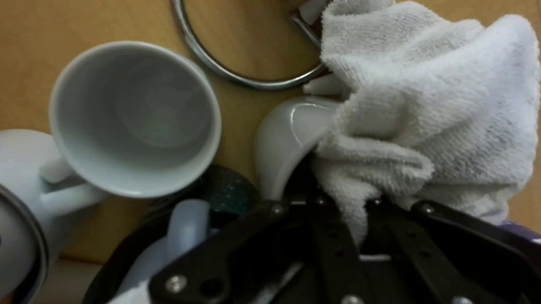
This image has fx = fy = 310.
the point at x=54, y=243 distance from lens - 16.5cm
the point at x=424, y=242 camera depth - 9.4cm
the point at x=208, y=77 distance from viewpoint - 22.7cm
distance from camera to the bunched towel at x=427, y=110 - 11.6cm
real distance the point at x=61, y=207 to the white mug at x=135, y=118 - 7.8cm
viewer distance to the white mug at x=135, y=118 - 22.0cm
